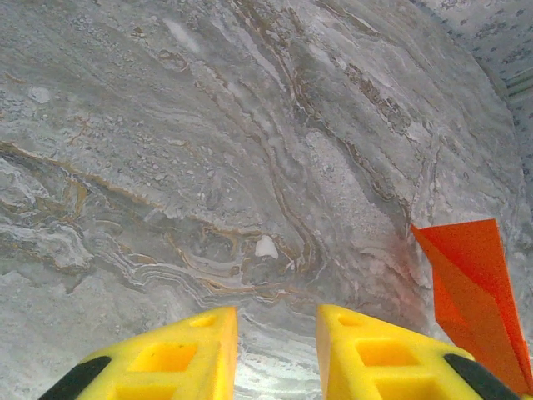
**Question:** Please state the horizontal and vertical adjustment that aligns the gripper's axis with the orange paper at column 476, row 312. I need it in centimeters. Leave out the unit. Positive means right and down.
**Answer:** (17.7, 13.9)

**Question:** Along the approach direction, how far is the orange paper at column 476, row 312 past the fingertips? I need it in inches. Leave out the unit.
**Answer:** 5.8

